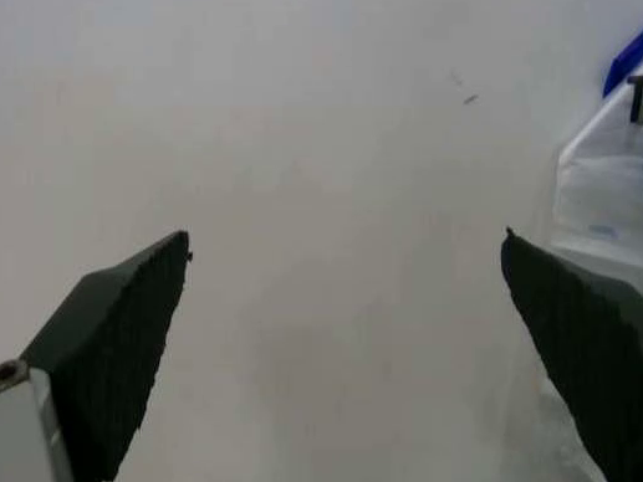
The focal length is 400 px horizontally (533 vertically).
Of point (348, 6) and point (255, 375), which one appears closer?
point (348, 6)

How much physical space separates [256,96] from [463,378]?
30.4cm

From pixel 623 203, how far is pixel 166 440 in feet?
1.599

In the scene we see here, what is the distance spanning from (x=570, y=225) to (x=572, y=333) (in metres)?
0.322

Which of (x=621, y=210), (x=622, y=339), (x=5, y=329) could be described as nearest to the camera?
(x=622, y=339)

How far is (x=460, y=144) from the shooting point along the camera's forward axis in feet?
1.244

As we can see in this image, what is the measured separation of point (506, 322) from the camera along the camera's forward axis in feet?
1.374

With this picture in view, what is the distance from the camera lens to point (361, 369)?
43.2 cm

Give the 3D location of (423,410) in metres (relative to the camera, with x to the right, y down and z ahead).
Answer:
(0.112, 0.139, 0.442)

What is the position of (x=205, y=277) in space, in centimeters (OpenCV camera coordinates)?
(-11.8, 2.8, 40.8)

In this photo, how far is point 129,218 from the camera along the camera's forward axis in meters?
0.393

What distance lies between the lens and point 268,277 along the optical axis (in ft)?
1.339

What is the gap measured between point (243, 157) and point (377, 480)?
311 millimetres

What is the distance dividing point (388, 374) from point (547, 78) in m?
0.261

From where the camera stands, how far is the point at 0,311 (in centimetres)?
41.6

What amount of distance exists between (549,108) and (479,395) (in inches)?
8.97

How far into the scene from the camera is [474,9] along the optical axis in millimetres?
353

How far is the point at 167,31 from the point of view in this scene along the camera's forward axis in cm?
35.4

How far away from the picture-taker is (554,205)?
381 millimetres

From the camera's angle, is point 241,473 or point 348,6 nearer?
point 348,6

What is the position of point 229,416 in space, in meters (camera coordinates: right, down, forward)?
(-0.102, 0.147, 0.446)

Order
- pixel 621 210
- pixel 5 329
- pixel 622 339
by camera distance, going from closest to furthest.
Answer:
pixel 622 339, pixel 621 210, pixel 5 329
